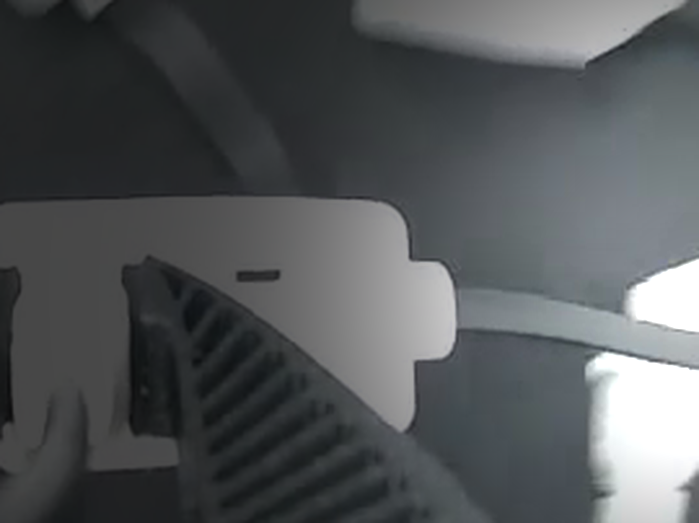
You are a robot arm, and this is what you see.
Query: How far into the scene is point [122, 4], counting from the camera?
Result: approximately 22.0 cm
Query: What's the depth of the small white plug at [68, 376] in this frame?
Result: approximately 12.2 cm
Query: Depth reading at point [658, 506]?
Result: approximately 22.0 cm
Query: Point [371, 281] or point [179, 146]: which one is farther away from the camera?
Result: point [179, 146]
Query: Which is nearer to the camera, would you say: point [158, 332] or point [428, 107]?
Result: point [158, 332]
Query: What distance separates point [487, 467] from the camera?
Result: approximately 22.0 cm
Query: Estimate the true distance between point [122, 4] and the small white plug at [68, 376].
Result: approximately 11.6 cm
